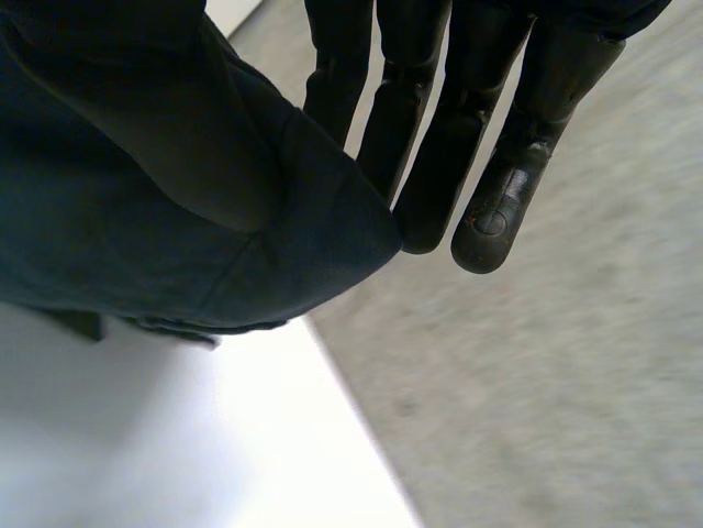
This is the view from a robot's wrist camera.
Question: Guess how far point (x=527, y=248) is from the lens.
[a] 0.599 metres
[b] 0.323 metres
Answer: a

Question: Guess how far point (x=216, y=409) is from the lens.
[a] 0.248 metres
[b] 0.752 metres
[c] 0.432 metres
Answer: c

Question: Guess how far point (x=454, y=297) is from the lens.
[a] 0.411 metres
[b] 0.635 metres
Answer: b

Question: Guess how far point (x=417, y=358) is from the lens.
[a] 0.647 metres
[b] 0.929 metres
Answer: a

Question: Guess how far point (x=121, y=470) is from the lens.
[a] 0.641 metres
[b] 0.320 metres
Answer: b

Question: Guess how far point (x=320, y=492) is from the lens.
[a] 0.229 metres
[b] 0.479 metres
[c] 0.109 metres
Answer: b

